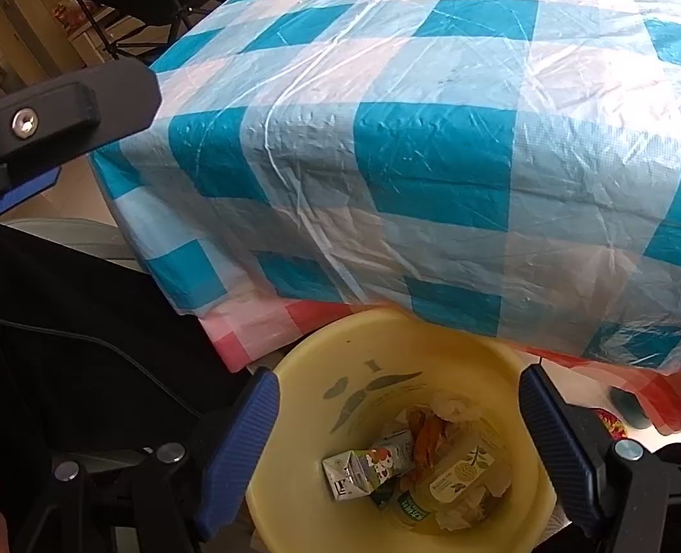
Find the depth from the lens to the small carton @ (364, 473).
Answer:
32.5 centimetres.
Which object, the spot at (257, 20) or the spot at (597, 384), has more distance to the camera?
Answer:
The spot at (597, 384).
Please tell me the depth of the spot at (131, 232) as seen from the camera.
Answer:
27.2 centimetres.
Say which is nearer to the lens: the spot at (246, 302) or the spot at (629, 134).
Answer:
The spot at (629, 134).
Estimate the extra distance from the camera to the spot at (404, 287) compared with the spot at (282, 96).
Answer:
7.3 centimetres.
